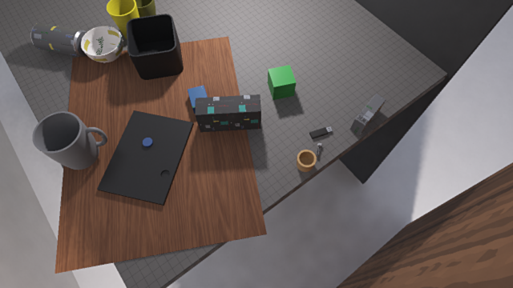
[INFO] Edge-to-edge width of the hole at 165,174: 1.9 centimetres
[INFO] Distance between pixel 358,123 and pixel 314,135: 9.9 centimetres
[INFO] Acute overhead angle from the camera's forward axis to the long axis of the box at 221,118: 87 deg
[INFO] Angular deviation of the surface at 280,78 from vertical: 90 deg
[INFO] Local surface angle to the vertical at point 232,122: 0 deg
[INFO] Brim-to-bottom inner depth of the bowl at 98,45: 5.1 centimetres
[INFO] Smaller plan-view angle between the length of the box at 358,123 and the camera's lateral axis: 50 deg
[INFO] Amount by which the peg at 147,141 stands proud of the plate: 0.6 centimetres
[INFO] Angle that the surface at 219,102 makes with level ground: 0 deg
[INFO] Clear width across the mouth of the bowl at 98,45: 9.4 centimetres
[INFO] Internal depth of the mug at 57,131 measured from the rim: 10.1 centimetres
